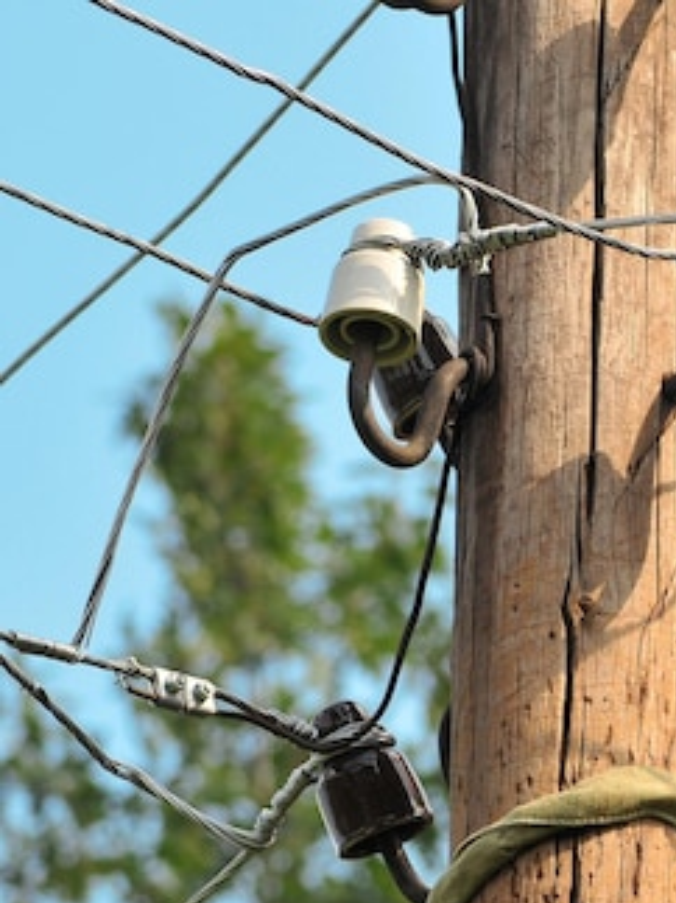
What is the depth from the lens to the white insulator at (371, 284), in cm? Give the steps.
Edges: (383, 217), (383, 367)
Real span across the view ~ 17.7 cm
Span in the image = 367 - 217 = 150 px
Focal length ~ 5410 px
Depth = focal length * real span / span in the image = 5410 * 17.7 / 150 = 638.4 cm
